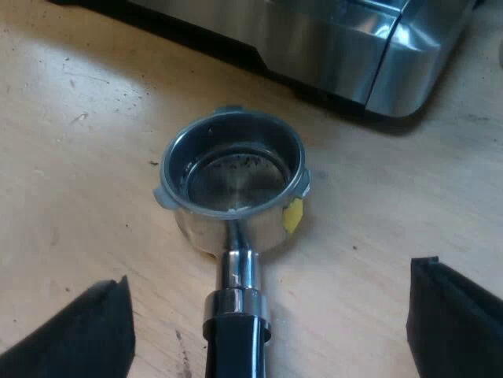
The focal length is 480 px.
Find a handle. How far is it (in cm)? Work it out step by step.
Location: (236, 336)
Endpoints: (208, 345), (264, 345)
Apparent size = 264 - 208 = 56 px
Real size ≈ 2.0 cm
Depth = focal length · real size / apparent size = 480 · 2.0 / 56 = 17.1 cm
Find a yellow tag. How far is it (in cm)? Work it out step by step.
Location: (292, 214)
Endpoints: (285, 228), (299, 199)
Apparent size = √((299 - 285)² + (228 - 199)²) = 32 px
Real size ≈ 1.4 cm
Depth = focal length · real size / apparent size = 480 · 1.4 / 32 = 21.0 cm
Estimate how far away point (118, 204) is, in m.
0.23
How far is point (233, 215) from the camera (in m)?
0.18
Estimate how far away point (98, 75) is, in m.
0.28
